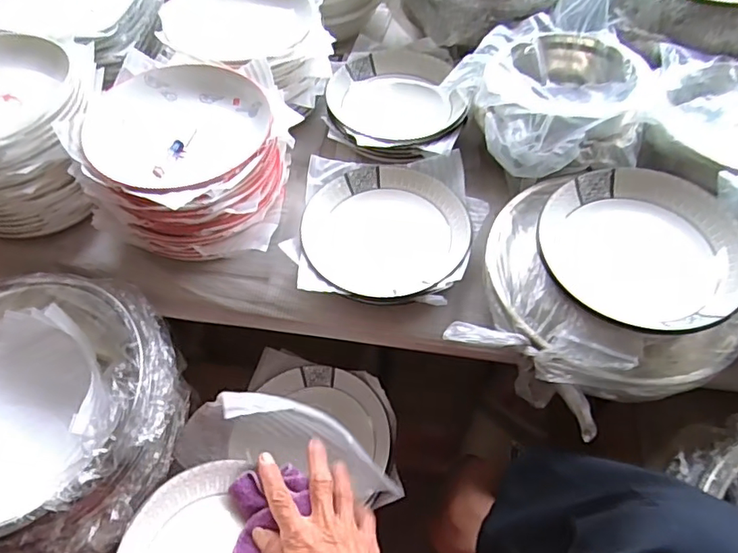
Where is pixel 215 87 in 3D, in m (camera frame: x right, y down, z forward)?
(-0.188, -0.231, 0.645)

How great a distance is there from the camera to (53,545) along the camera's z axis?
1.667 ft

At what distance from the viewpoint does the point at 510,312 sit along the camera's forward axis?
0.539 metres

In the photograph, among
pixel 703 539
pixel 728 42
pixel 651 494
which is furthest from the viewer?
pixel 728 42

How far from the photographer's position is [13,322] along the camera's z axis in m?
0.598

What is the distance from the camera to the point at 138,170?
0.565 m

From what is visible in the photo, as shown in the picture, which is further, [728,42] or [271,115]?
[728,42]

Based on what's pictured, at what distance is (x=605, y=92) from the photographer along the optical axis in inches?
26.93

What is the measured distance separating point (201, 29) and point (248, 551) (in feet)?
2.116

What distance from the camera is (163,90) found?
640 millimetres

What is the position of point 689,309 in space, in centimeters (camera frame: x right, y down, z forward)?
(30.8, 3.1, 50.7)

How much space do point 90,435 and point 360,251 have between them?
0.344 m

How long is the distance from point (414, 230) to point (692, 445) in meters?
0.376

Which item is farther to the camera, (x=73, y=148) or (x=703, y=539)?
(x=73, y=148)

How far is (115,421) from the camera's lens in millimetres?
509

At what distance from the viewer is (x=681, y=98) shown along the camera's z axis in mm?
695

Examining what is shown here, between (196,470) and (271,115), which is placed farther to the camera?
(271,115)

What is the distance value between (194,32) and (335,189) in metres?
0.293

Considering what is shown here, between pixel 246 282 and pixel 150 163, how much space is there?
0.567 ft

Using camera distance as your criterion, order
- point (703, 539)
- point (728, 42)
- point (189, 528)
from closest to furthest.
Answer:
point (703, 539), point (189, 528), point (728, 42)

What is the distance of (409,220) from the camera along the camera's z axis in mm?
677

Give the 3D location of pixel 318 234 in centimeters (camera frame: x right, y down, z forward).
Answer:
(-6.1, -5.1, 64.0)
